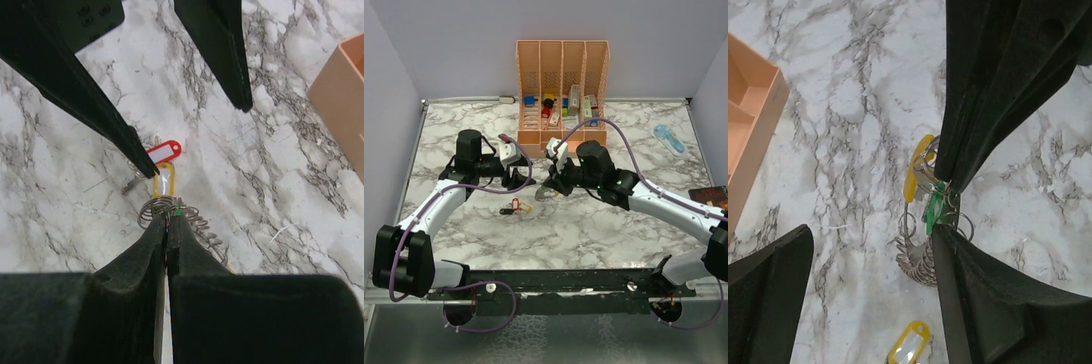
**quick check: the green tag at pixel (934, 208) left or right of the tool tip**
right

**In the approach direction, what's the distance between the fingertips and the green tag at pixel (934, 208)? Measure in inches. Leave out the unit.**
0.7

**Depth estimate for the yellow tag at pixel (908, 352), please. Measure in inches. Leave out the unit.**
11.3

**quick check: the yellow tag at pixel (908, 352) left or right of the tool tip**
right

